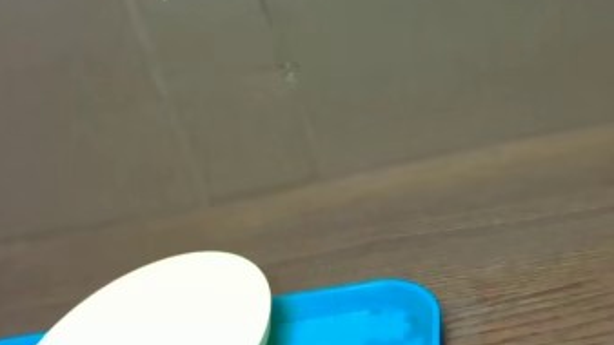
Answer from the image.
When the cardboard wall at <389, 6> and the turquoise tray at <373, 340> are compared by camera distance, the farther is the cardboard wall.
